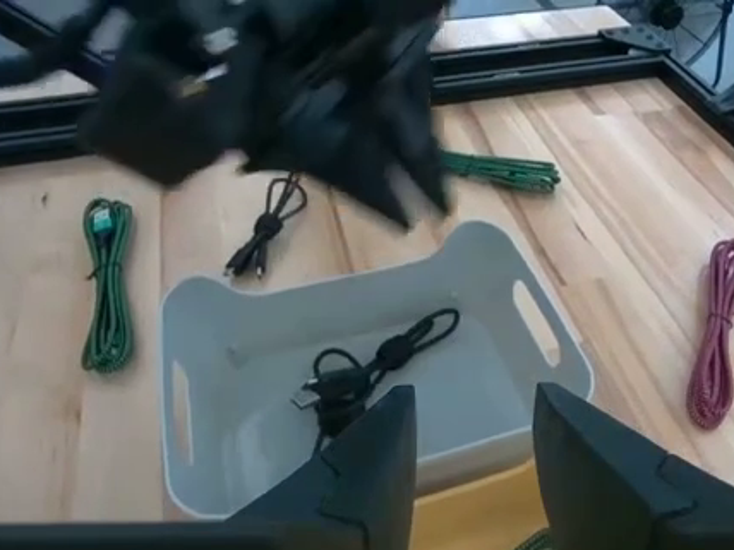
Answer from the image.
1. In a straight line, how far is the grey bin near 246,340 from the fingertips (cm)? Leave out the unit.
25.9
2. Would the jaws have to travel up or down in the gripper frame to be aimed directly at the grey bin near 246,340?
down
